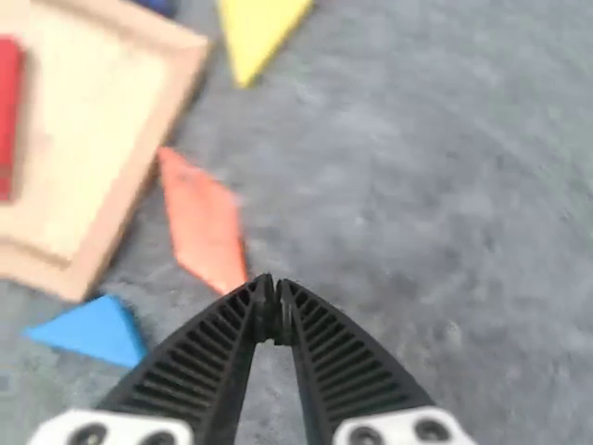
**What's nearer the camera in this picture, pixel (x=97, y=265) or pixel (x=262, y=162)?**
pixel (x=97, y=265)

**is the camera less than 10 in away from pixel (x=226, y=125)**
yep

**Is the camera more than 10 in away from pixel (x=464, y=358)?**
nope

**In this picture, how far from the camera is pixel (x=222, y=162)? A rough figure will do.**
7 in

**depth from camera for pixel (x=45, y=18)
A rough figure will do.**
7 in

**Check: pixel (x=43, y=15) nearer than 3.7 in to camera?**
nope

